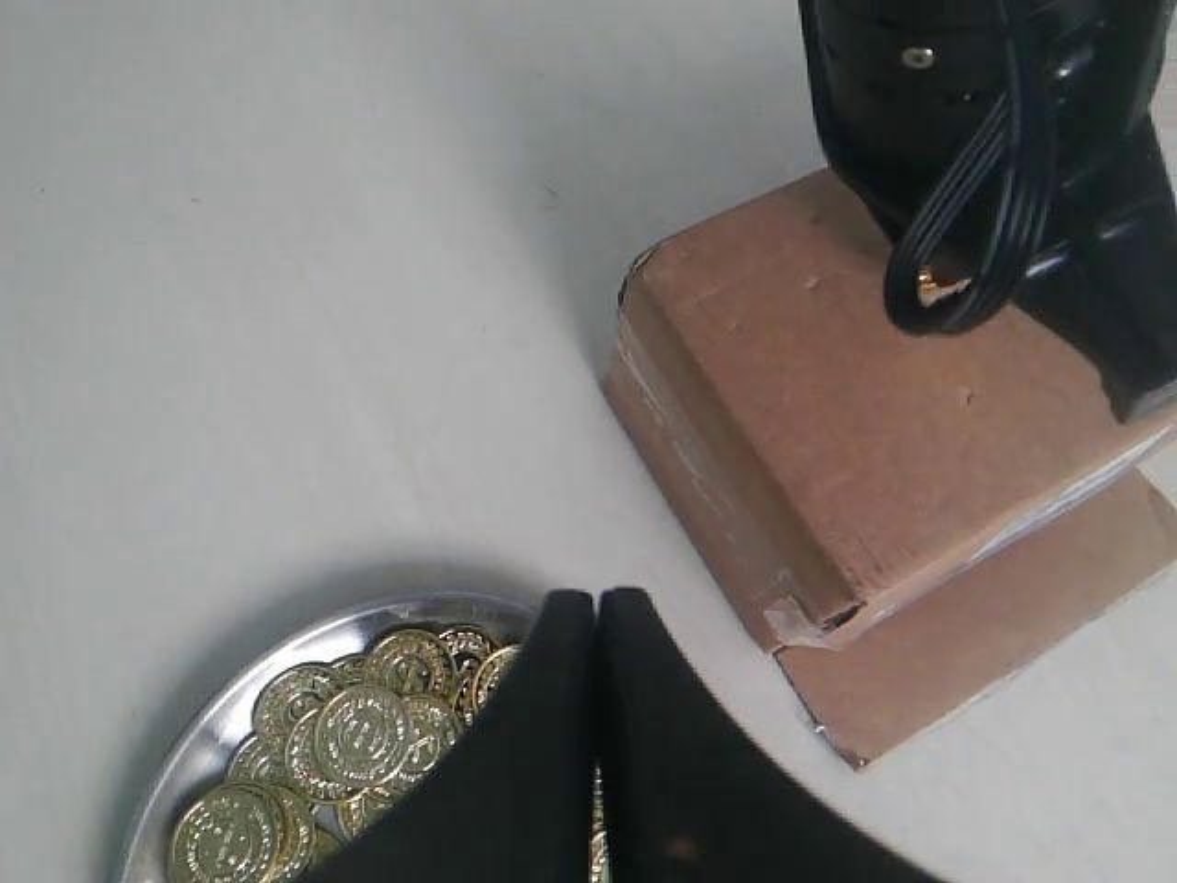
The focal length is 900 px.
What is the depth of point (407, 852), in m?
0.063
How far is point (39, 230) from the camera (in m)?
0.403
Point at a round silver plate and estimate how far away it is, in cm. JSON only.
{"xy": [197, 762], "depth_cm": 31.8}
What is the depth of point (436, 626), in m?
0.345
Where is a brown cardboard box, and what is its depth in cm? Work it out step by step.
Location: (843, 460)
Endpoints: (765, 196), (982, 557)
Span in pixels = √((982 - 765)² + (557 - 196)²) = 421 px
True span ≈ 14.0 cm
Depth = focal length · true span / span in pixels = 900 · 14.0 / 421 = 29.9 cm
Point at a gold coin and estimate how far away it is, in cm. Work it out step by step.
Location: (411, 663)
Endpoints: (369, 658), (453, 665)
Span in pixels = √((453 - 369)² + (665 - 658)²) = 84 px
True span ≈ 3.1 cm
Depth = focal length · true span / span in pixels = 900 · 3.1 / 84 = 33.2 cm
